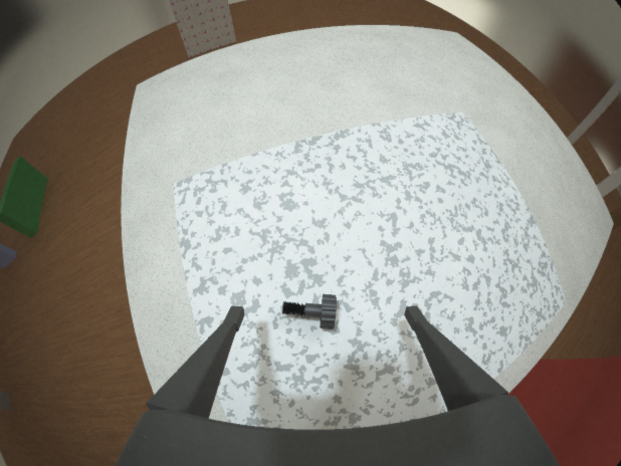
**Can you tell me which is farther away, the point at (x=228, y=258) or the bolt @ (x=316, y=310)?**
Between the point at (x=228, y=258) and the bolt @ (x=316, y=310), the more distant from the lens is the point at (x=228, y=258).

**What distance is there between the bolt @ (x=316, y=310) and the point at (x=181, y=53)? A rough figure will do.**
The segment joining the bolt @ (x=316, y=310) and the point at (x=181, y=53) has a length of 286 cm.

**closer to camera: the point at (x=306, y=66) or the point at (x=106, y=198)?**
Comparing the point at (x=306, y=66) and the point at (x=106, y=198), the smaller distance from the camera belongs to the point at (x=306, y=66).

